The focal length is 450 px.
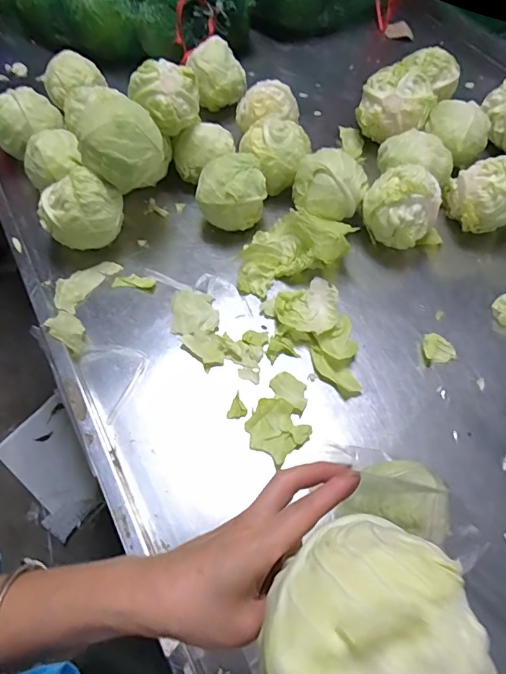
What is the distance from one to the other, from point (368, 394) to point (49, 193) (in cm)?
54.3

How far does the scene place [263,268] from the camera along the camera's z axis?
699 mm

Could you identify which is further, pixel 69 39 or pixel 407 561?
pixel 69 39

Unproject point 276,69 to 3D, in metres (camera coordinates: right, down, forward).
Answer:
(0.053, -0.598, 1.014)

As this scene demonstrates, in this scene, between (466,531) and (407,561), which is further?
(466,531)

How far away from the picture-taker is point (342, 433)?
586mm

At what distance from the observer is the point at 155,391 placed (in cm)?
61.2

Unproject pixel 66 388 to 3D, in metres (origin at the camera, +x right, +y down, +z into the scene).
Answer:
(-0.237, 0.066, 0.578)

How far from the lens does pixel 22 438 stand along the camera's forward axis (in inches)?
55.91

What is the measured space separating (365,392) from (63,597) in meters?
0.45

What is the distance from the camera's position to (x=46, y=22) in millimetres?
1069

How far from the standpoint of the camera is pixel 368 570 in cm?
21.6

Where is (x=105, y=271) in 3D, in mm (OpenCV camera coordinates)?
(-234, -105, 722)

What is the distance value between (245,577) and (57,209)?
0.59 m

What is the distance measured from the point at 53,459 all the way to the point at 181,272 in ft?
3.13

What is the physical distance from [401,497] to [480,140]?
637 mm

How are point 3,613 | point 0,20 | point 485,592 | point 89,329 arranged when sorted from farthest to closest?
point 0,20 → point 89,329 → point 485,592 → point 3,613

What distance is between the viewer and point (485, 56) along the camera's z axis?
1.04m

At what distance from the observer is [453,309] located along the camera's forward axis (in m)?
0.68

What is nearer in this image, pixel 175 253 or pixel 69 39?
pixel 175 253

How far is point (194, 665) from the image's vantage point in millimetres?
441

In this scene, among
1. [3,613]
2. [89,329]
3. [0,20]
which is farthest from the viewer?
[0,20]

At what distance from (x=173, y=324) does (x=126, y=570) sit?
419mm
